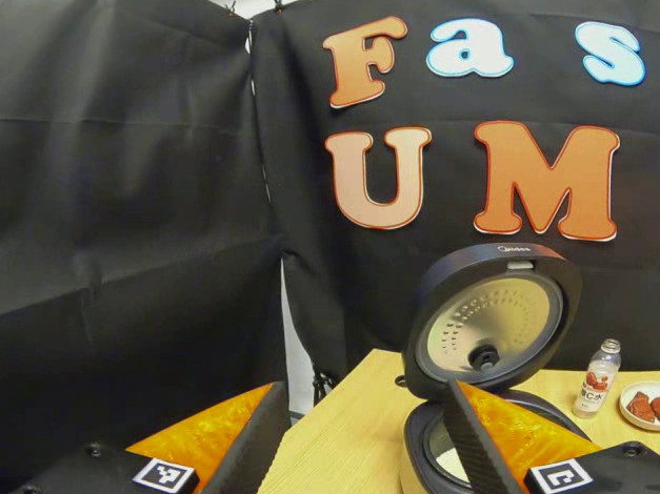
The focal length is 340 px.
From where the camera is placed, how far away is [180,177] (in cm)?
79.6

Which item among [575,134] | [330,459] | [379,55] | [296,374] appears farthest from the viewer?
[296,374]

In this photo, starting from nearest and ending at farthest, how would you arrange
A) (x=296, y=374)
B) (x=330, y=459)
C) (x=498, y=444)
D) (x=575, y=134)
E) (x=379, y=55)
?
(x=498, y=444)
(x=330, y=459)
(x=575, y=134)
(x=379, y=55)
(x=296, y=374)

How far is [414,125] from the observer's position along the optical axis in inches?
31.79

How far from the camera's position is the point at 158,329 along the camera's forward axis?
2.295 feet

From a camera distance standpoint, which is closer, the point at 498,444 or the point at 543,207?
the point at 498,444

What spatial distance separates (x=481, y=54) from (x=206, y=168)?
82.3 centimetres

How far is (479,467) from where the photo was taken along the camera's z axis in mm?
81

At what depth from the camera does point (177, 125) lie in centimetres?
78.6

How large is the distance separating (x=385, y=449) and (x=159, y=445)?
53.4cm

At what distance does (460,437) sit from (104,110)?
0.878m

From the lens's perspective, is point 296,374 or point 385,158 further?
point 296,374

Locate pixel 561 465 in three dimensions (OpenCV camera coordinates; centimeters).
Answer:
(6.0, 6.8, 5.6)

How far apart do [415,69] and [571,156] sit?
485mm

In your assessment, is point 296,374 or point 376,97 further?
point 296,374

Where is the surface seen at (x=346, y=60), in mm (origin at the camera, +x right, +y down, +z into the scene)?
(38, -647, 881)

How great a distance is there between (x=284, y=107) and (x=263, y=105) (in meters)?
0.081

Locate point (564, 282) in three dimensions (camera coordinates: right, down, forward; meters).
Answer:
(0.270, 0.046, 0.319)

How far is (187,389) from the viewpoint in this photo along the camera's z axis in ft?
2.498

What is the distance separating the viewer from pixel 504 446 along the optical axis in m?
0.080

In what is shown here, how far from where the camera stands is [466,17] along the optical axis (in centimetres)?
67.5

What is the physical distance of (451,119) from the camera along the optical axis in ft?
2.471

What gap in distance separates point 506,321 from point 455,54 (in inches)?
30.61
